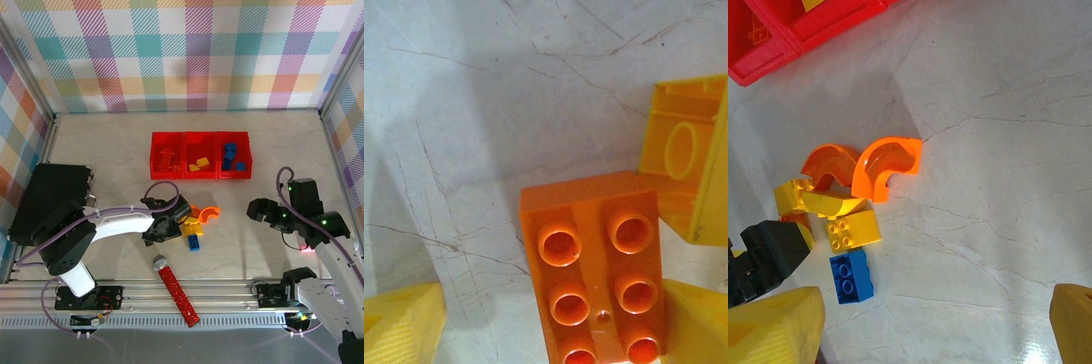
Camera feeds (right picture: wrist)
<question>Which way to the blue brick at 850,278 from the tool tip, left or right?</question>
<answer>Left, no doubt.</answer>
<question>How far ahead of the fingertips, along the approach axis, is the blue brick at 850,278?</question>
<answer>Estimated 6.4 in.</answer>
